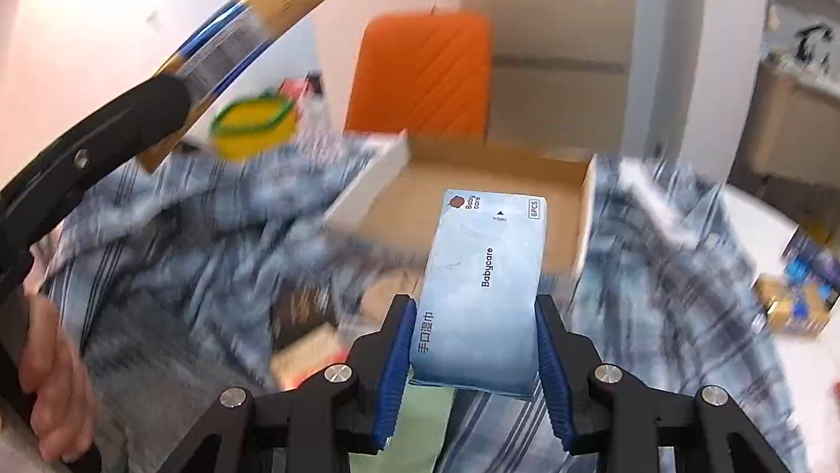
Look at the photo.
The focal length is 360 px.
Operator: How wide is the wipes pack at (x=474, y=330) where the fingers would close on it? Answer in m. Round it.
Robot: about 0.04 metres
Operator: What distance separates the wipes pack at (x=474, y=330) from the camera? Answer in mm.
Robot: about 108 millimetres
